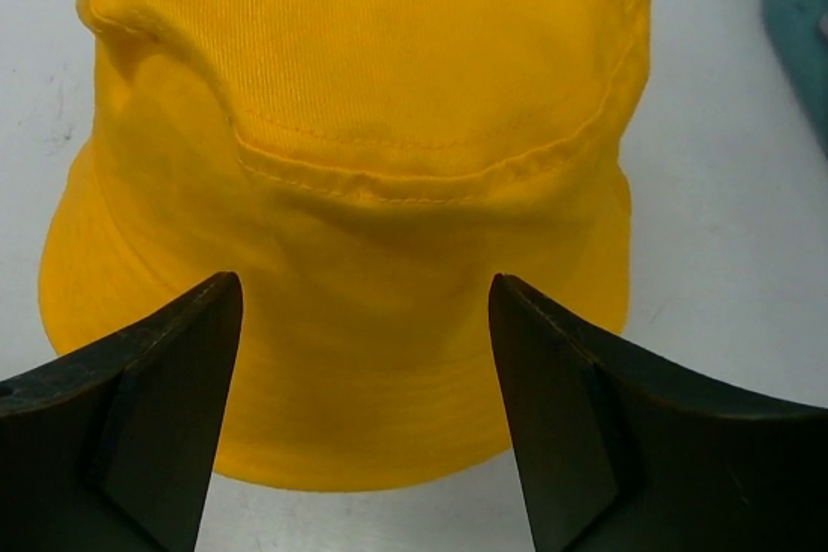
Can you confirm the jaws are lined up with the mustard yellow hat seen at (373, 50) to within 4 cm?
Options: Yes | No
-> No
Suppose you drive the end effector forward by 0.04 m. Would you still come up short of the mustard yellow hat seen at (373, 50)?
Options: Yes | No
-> No
